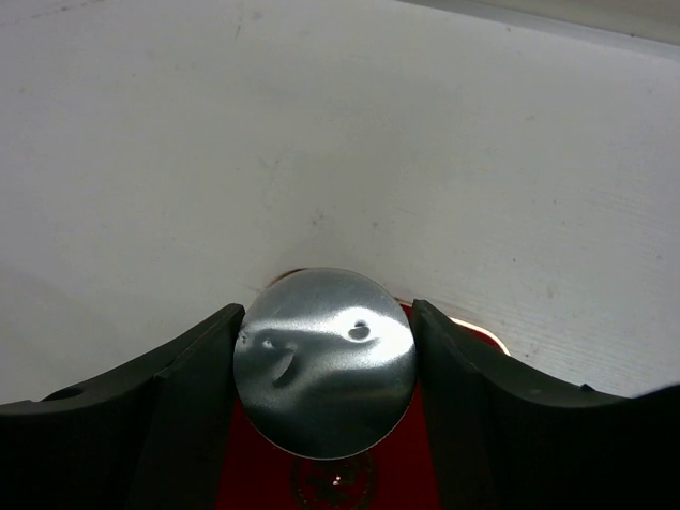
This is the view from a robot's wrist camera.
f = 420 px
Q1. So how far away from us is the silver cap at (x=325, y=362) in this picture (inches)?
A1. 4.6

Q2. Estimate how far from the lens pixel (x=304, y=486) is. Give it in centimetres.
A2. 26.4

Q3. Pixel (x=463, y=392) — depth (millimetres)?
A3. 86

